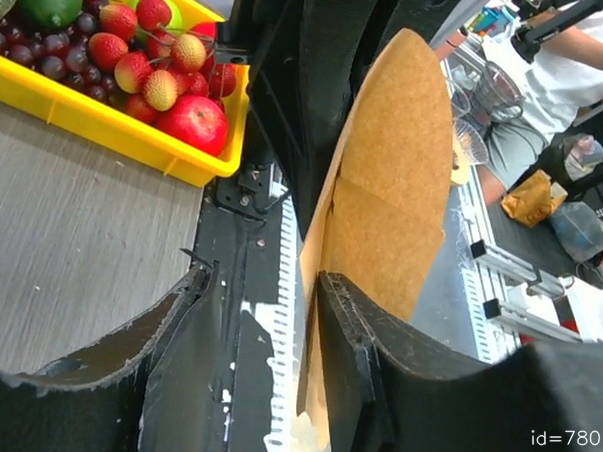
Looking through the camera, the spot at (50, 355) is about 35.1 cm away.
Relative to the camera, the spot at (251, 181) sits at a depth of 55.4 cm.
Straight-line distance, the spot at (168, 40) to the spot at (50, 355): 34.1 cm.
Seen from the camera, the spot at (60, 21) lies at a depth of 41.8 cm.
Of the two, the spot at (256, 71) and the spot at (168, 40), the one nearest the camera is the spot at (256, 71).
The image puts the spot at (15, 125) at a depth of 41.8 cm.
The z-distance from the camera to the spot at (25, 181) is 40.0 cm.
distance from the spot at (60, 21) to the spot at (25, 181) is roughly 15.6 cm
